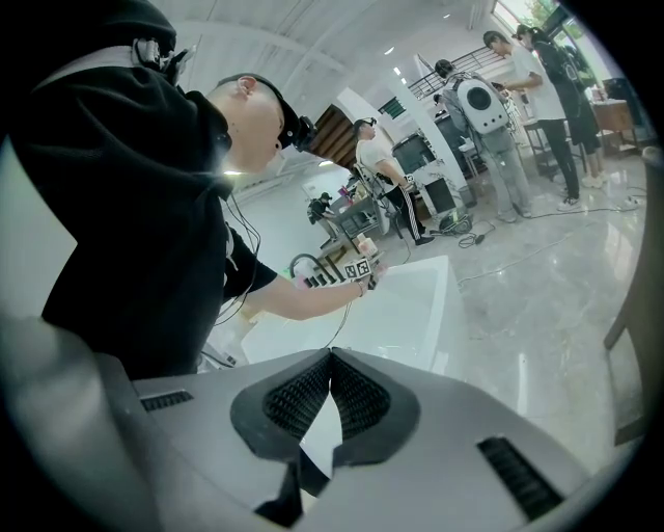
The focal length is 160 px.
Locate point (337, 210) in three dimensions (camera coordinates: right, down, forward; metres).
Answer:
(0.142, -1.238, 3.215)

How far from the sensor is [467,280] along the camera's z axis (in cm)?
107.8

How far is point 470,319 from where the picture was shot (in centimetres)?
84.2

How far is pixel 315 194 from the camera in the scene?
4.632m

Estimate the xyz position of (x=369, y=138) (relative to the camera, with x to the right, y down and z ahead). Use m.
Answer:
(0.423, -1.412, 1.389)

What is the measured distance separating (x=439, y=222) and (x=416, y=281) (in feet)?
6.287

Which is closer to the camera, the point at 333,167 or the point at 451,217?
the point at 451,217

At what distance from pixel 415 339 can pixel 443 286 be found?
38.5cm

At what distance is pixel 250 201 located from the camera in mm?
3455

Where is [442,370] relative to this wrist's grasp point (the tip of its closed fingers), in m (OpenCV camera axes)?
(0.346, 0.257, 0.259)

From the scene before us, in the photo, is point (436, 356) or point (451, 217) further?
point (451, 217)

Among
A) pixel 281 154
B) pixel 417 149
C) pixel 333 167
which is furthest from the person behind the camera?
pixel 333 167

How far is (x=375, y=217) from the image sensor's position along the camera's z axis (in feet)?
9.650

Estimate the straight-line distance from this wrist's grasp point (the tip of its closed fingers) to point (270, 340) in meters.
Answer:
1.225

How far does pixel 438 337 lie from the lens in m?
0.356

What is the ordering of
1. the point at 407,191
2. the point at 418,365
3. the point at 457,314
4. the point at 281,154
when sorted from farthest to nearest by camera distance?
the point at 281,154, the point at 407,191, the point at 457,314, the point at 418,365

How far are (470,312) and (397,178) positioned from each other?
136.8cm

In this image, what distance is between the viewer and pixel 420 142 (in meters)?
1.913

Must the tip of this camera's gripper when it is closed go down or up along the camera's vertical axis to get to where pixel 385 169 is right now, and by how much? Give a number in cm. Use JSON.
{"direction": "up", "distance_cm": 104.3}

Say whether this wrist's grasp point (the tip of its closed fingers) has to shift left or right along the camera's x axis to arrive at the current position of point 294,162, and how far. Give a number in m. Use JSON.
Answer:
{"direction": "left", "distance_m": 0.941}

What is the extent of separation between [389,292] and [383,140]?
145.51 inches

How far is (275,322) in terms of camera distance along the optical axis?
1.205 metres

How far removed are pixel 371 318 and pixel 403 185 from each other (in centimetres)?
139.0

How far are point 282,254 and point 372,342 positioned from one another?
3.344m

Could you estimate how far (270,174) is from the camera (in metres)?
3.396

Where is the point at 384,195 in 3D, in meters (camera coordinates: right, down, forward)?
(0.611, -0.830, 1.643)

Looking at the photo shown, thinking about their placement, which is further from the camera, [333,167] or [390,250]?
[333,167]
